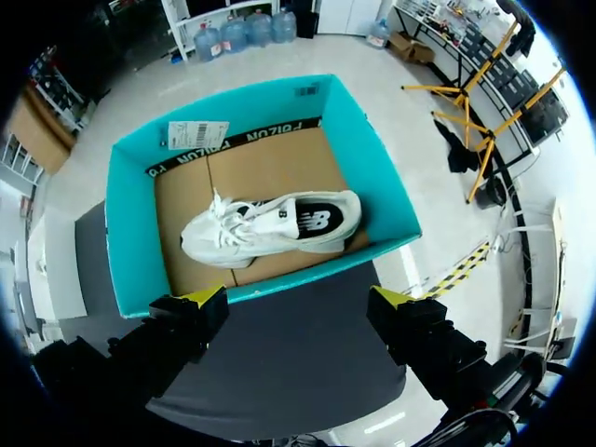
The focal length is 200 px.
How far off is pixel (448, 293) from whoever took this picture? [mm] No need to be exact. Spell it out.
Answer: one thousand seventy-nine millimetres
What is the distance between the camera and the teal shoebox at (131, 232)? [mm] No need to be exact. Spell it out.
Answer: two hundred thirty-seven millimetres
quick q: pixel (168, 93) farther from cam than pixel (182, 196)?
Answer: yes
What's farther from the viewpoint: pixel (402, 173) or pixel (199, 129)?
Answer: pixel (402, 173)
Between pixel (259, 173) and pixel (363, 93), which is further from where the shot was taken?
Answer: pixel (363, 93)
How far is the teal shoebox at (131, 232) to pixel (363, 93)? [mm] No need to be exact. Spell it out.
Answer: one thousand eight hundred sixty-nine millimetres
